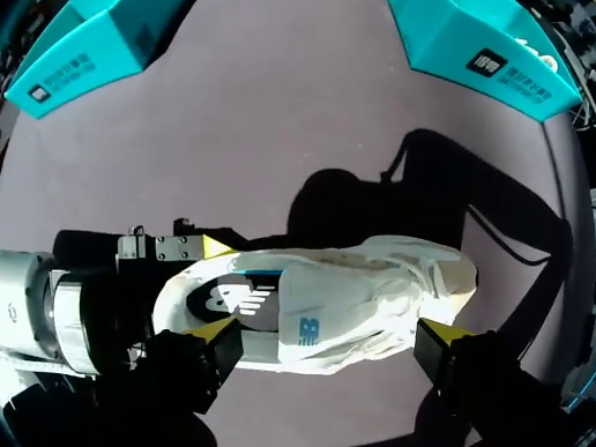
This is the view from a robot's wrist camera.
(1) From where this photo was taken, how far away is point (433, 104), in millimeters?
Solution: roughly 277 mm
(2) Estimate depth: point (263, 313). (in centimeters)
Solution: roughly 19.7 cm
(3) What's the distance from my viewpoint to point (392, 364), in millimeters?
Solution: roughly 232 mm
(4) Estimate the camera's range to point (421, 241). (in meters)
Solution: roughly 0.206 m
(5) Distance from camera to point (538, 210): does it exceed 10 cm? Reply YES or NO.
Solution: YES
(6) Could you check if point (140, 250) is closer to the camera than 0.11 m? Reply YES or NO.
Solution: NO
